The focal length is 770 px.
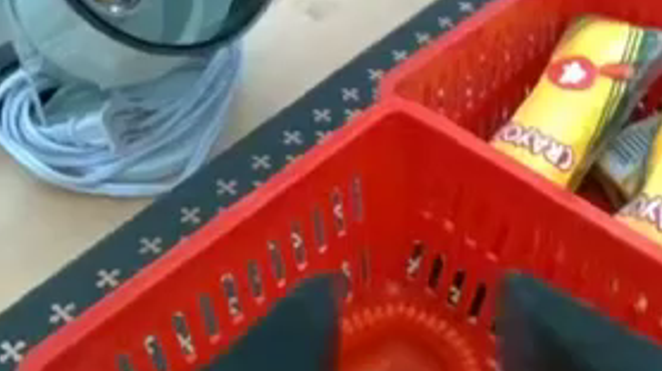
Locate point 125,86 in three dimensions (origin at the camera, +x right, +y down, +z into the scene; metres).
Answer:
(-0.109, -0.053, 0.411)

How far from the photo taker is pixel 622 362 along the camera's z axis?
0.07 meters

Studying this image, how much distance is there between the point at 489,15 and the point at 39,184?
30.2 cm

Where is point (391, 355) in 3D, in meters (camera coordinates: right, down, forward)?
(0.017, 0.047, 0.214)

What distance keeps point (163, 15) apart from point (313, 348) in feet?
1.19

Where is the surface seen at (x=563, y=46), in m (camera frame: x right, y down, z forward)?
(0.075, -0.045, 0.247)

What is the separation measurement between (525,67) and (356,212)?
9.2 centimetres

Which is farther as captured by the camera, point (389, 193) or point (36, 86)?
point (36, 86)

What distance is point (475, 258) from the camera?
0.20 meters

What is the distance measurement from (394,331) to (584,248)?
6.2cm

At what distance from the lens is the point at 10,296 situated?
383 millimetres

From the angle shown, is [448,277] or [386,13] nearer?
[448,277]

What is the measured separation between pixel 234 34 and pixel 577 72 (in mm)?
165

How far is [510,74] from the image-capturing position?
0.25 metres

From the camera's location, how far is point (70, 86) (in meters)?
0.43

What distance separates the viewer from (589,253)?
176mm

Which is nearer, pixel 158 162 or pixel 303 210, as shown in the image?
pixel 303 210

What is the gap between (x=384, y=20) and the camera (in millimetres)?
565

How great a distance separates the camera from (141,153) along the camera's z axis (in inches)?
16.91

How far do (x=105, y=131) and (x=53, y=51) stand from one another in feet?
0.18

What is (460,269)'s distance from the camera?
20.9 cm
